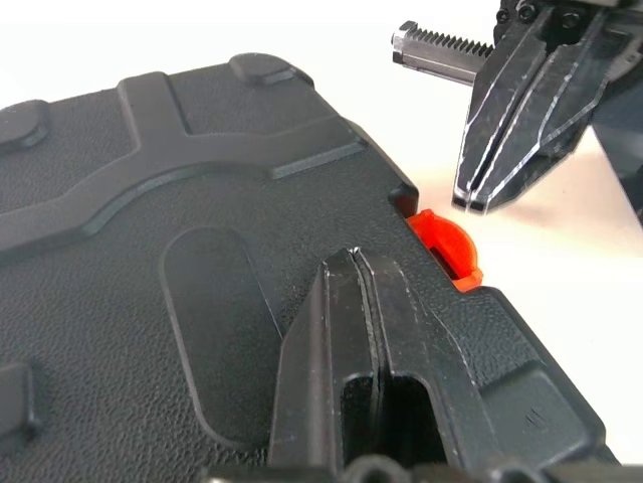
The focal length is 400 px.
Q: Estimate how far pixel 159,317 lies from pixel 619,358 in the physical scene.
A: 0.150 m
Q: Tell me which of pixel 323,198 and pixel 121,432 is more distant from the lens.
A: pixel 323,198
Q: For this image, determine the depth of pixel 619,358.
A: 0.136 m
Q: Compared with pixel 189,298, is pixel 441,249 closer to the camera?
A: nope
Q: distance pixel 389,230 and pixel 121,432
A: 0.080 m
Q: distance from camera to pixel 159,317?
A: 0.093 m
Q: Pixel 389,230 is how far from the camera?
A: 0.112 m
